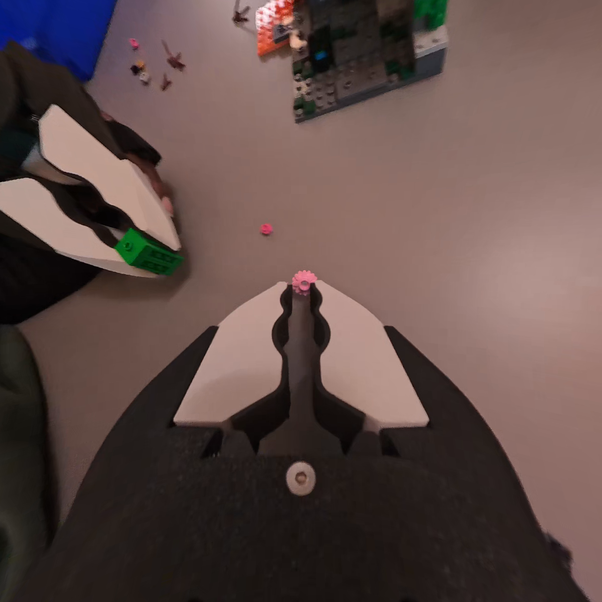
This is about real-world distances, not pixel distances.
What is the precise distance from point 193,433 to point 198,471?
1.2cm

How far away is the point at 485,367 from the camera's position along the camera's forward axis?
0.395ft

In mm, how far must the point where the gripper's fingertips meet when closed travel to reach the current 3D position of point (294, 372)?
52

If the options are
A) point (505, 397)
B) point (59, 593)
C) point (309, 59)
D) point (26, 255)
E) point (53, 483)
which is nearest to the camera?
point (59, 593)

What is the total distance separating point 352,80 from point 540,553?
0.229 m

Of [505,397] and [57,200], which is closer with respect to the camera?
[505,397]

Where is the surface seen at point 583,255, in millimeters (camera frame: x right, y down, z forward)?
(130, -21, 116)

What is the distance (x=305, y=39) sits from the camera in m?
0.192

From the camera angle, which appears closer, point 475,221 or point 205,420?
point 205,420

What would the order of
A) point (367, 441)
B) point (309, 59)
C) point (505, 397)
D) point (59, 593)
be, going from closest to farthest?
point (59, 593) → point (367, 441) → point (505, 397) → point (309, 59)

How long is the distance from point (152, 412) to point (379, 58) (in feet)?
0.771

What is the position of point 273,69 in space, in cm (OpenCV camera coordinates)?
(-2.3, -19.0, 20.7)

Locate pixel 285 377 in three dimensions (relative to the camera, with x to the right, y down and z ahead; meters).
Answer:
(-0.005, 0.023, 0.075)

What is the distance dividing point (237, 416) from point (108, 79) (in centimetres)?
42.5

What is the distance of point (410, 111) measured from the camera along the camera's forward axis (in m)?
0.159

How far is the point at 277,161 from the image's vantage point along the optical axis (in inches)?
7.39

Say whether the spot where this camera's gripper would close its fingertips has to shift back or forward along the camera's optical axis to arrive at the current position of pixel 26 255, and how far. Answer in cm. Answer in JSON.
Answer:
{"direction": "forward", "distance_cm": 10.2}

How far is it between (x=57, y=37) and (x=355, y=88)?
1.142 ft

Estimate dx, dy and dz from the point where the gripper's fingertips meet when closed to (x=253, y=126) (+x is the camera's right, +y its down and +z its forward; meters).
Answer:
(-0.038, -0.131, 0.059)

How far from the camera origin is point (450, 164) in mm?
144

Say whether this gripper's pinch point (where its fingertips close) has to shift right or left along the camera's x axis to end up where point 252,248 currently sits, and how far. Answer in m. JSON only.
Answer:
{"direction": "left", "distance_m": 0.035}

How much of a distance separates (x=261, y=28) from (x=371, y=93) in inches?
5.34

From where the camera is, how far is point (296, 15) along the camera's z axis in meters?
0.200

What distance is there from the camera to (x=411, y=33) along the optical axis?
0.155 meters

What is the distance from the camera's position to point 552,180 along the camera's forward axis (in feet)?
0.412

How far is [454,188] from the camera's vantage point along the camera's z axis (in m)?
0.141

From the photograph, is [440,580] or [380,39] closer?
[440,580]
